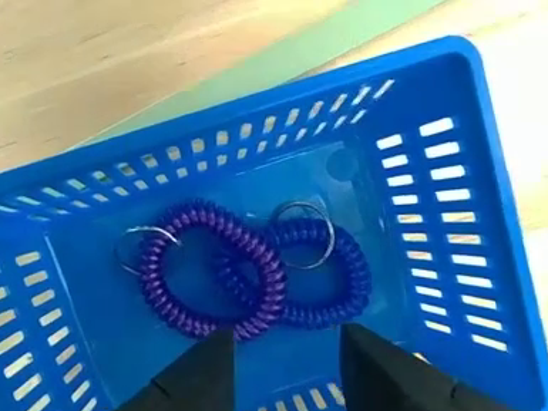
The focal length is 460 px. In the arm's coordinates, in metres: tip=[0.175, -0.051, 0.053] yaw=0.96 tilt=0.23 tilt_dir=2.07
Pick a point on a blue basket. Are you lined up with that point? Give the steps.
Blue basket: pixel (457, 214)
Spot straight below the gripper: (263, 293)
Error right in the image ≈ 0.055 m
Error up in the image ≈ 0.028 m
Image right, in the arm's axes = (cos(yaw), sin(yaw)) = (cos(0.96), sin(0.96)) = (0.574, 0.819)
Image up, in the arm's axes = (-sin(yaw), cos(yaw)) = (-0.819, 0.574)
Move = error right * image right + error up * image up = 0.055 * (0.574, 0.819) + 0.028 * (-0.819, 0.574) = (0.009, 0.061) m
Target = tip + move = (0.175, -0.051) + (0.009, 0.061) = (0.184, 0.010) m
Distance to move = sqrt(0.009^2 + 0.061^2) = 0.062 m
Lined up (within 0.02 m)? 0.062 >= 0.02, so no
